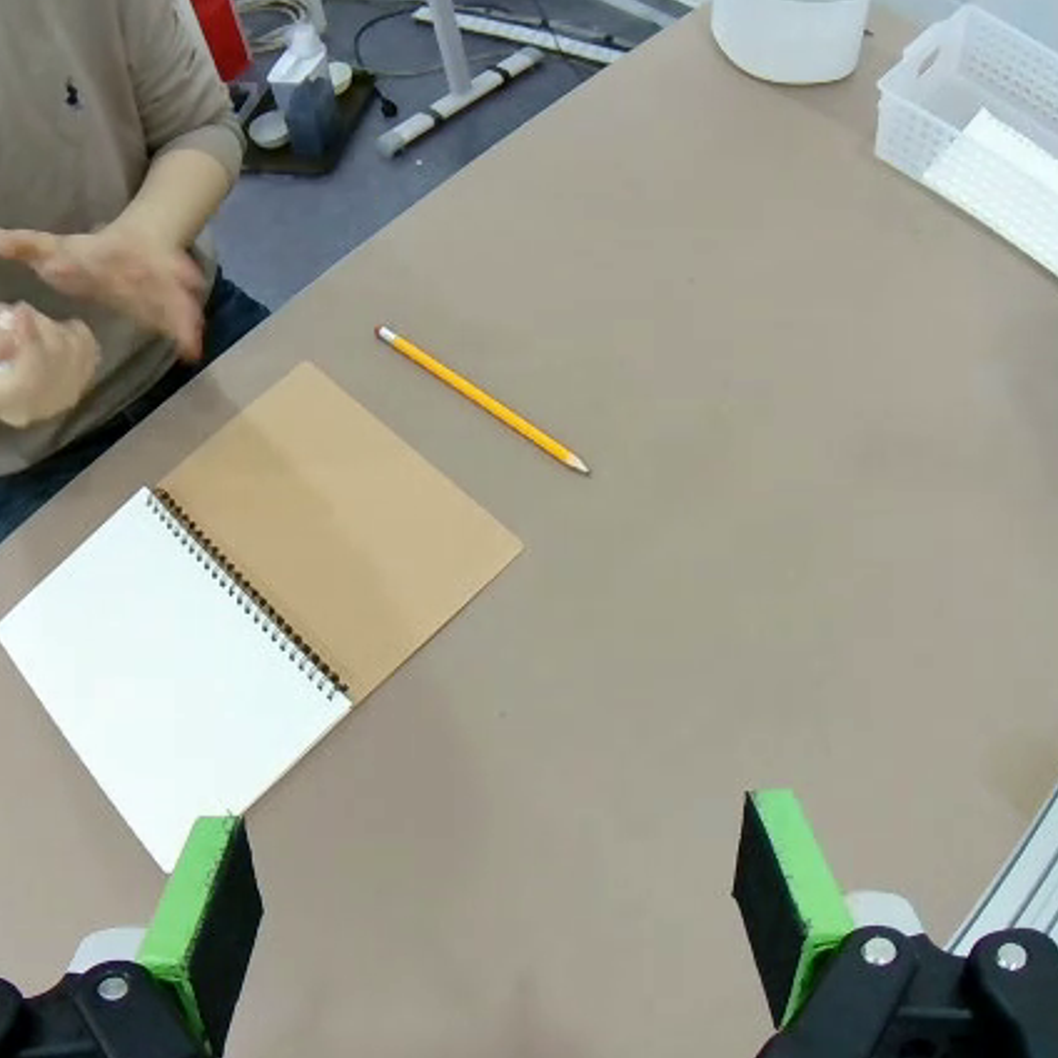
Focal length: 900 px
Which side of the frame, left or right, holds the notebook seen at (260, 587)?
left

Suppose you stand behind the camera facing the same way. Which shoulder, left or right, is the notebook seen at (260, 587) closer to?
left

The paper seen at (994, 170) would vanish from the frame earliest under a pan in which direction, right or left?
left

Which half of the frame is the better place to drop a tool that must not touch the basket seen at (994, 121), right or left?
left

